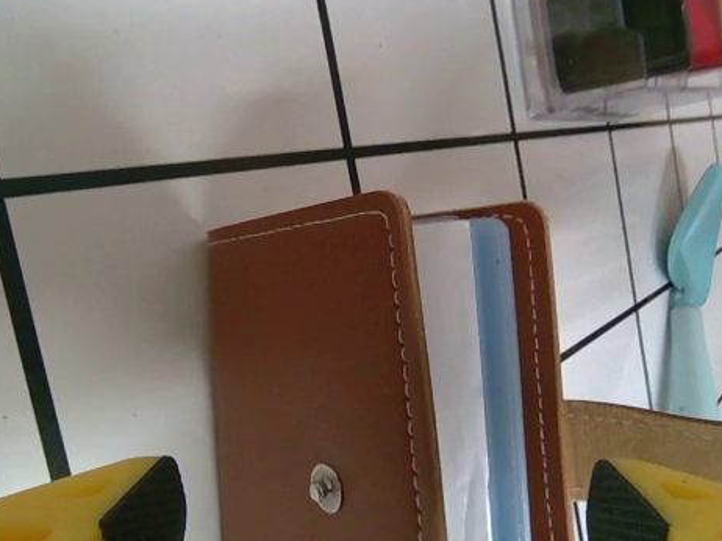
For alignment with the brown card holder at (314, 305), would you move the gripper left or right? The answer is left.
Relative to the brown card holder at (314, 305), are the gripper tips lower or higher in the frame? In the frame, the gripper tips appear lower than the brown card holder at (314, 305).
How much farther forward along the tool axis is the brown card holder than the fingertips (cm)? Looks like 3 centimetres.
